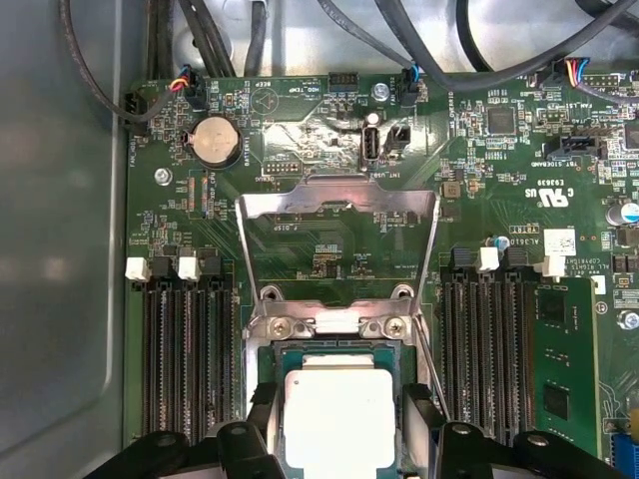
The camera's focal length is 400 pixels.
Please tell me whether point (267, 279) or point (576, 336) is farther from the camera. point (267, 279)
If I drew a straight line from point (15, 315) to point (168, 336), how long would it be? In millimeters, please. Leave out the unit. 60
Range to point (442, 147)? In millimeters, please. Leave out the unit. 169
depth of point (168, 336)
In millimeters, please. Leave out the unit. 164
